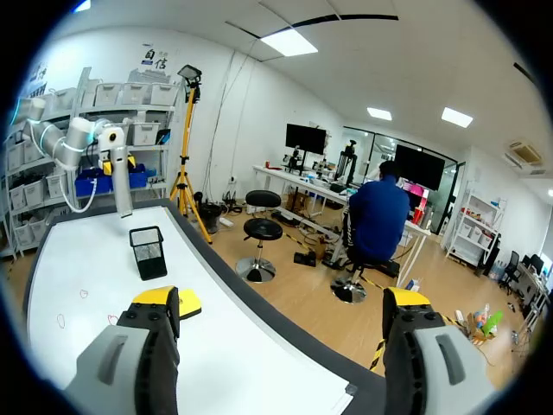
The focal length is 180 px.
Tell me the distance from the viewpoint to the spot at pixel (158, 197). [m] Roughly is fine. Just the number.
2.0
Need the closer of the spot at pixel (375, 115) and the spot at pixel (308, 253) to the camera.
spot at pixel (308, 253)
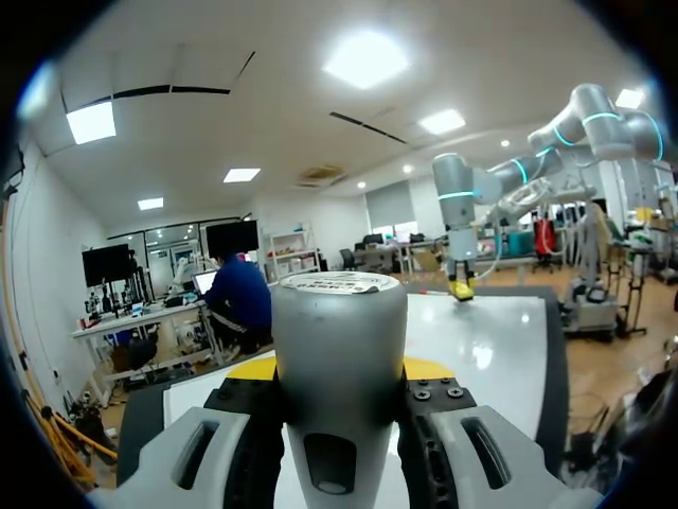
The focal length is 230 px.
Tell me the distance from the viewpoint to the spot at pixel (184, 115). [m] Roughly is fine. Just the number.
1.5
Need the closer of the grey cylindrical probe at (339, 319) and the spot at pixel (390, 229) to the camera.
grey cylindrical probe at (339, 319)
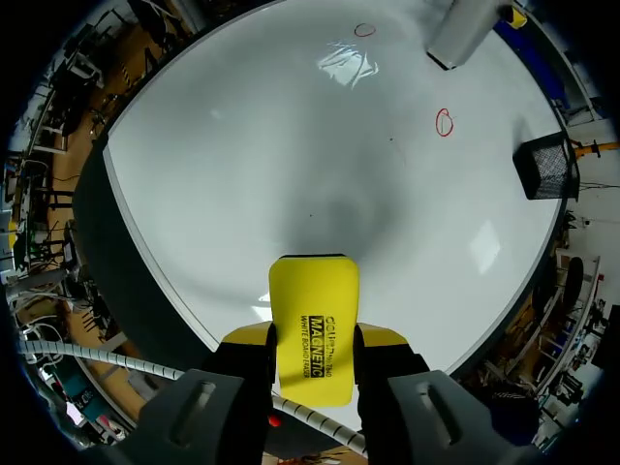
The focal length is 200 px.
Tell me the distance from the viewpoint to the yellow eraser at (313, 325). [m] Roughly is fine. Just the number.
0.1
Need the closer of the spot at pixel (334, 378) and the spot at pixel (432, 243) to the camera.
spot at pixel (334, 378)
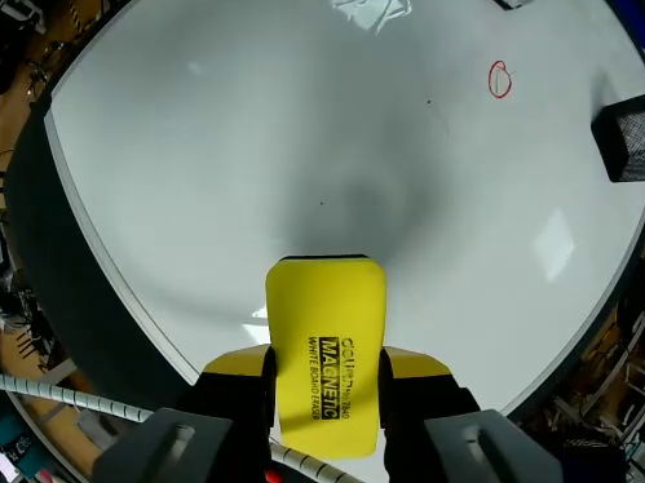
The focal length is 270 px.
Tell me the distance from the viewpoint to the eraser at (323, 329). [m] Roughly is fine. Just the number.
0.1
